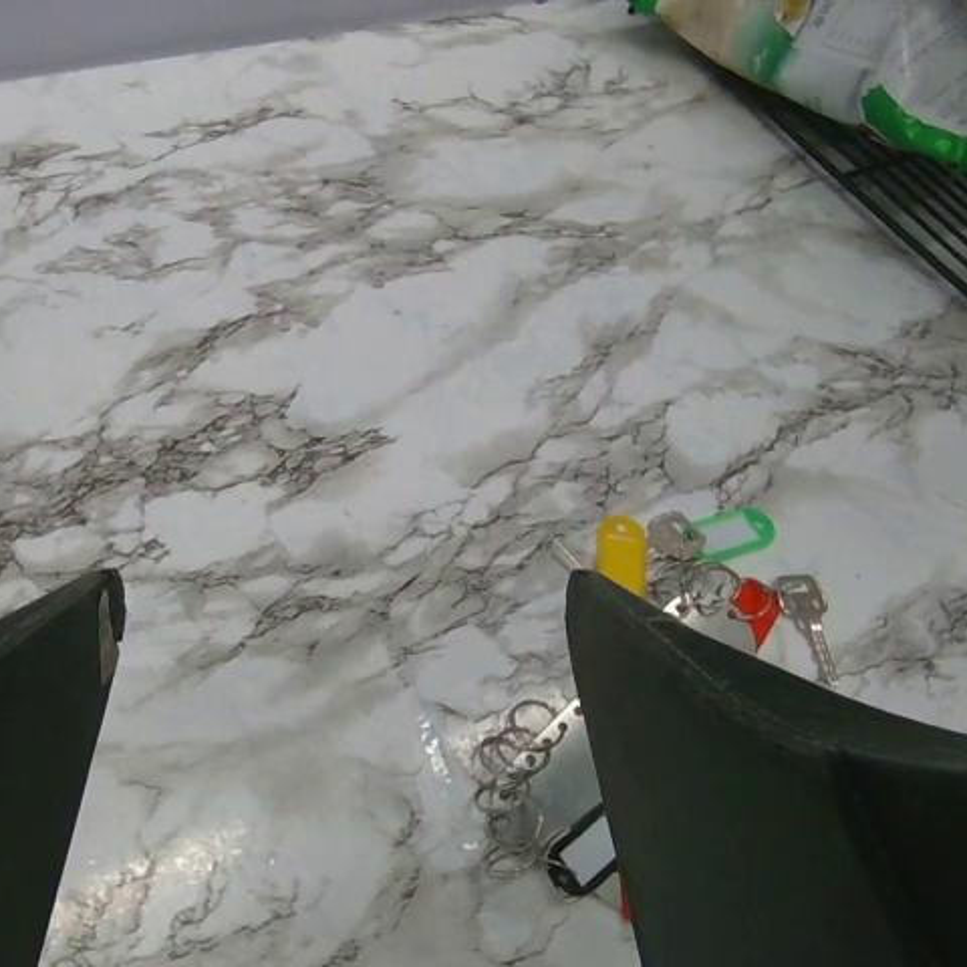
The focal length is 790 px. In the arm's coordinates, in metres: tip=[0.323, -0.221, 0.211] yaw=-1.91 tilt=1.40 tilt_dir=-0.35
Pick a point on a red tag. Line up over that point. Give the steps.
Red tag: at (758, 603)
Going straight down, the gripper lands at: (321, 780)
Offset right in the picture ≈ 0.202 m
Offset up in the picture ≈ 0.080 m
Picture right, in the arm's axes = (cos(yaw), sin(yaw)) = (cos(-1.91), sin(-1.91)) = (-0.333, -0.943)
Picture up, in the arm's axes = (-sin(yaw), cos(yaw)) = (0.943, -0.333)
Move = offset right · picture right + offset up · picture up = 0.202 · (-0.333, -0.943) + 0.080 · (0.943, -0.333) = (0.008, -0.217) m
Goal = tip + move = (0.323, -0.221) + (0.008, -0.217) = (0.331, -0.438) m
Distance to move = √(0.008² + (-0.217)²) = 0.217 m
Lined up to begin with (within 0.02 m)? 0.217 ≥ 0.02, so no
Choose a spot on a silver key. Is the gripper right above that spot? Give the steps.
Silver key: at (673, 534)
Going straight down, the gripper lands at: (321, 780)
Offset right in the picture ≈ 0.166 m
Offset up in the picture ≈ 0.115 m
Picture right, in the arm's axes = (cos(yaw), sin(yaw)) = (cos(-1.91), sin(-1.91)) = (-0.333, -0.943)
Picture up, in the arm's axes = (-sin(yaw), cos(yaw)) = (0.943, -0.333)
Move = offset right · picture right + offset up · picture up = 0.166 · (-0.333, -0.943) + 0.115 · (0.943, -0.333) = (0.053, -0.195) m
Goal = tip + move = (0.323, -0.221) + (0.053, -0.195) = (0.376, -0.416) m
Distance to move = √(0.053² + (-0.195)²) = 0.202 m
Lined up (within 0.02 m)? 0.202 ≥ 0.02, so no
